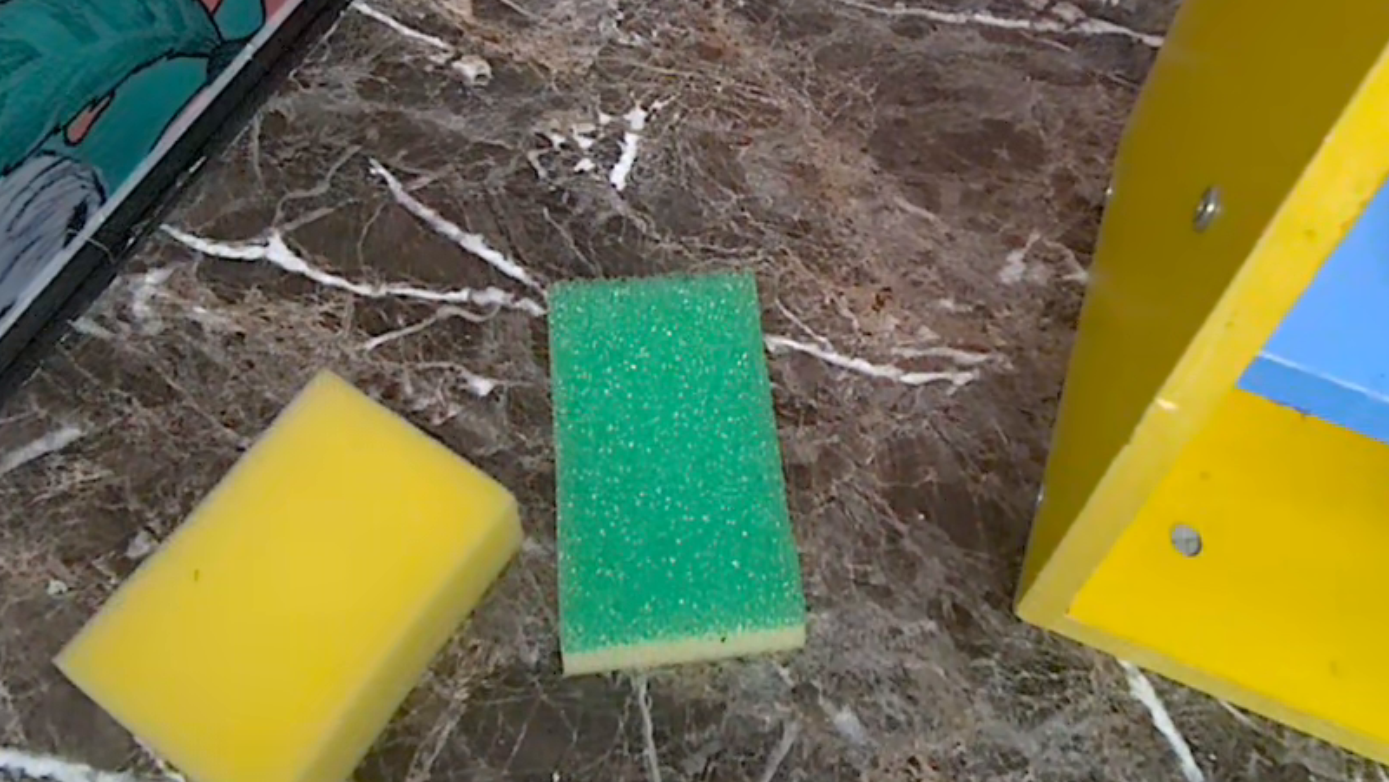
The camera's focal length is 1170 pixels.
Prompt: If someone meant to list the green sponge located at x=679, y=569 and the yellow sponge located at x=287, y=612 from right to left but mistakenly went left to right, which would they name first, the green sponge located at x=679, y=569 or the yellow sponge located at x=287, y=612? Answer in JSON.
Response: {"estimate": "the yellow sponge"}

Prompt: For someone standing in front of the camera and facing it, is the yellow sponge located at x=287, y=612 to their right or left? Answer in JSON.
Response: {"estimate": "right"}

